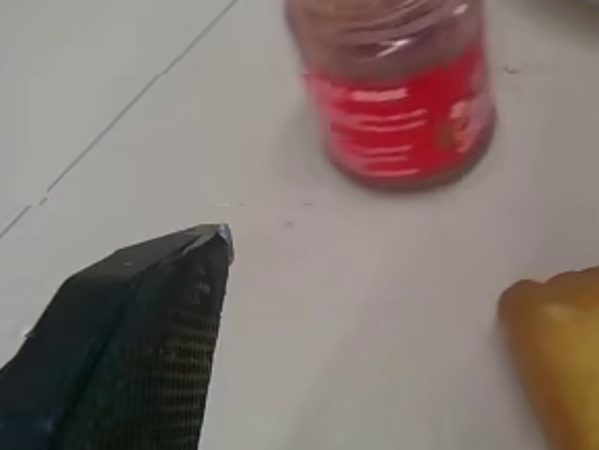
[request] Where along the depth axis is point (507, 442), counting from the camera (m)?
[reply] Roughly 0.205 meters.
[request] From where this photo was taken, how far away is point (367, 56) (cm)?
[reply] I'd estimate 21.5 centimeters.
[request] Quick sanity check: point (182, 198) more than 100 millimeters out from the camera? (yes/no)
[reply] yes
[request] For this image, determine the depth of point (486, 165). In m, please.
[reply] The depth is 0.261 meters.
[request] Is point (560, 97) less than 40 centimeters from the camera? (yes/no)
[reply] yes
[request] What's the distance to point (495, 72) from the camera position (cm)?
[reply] Somewhere near 28.6 centimeters.
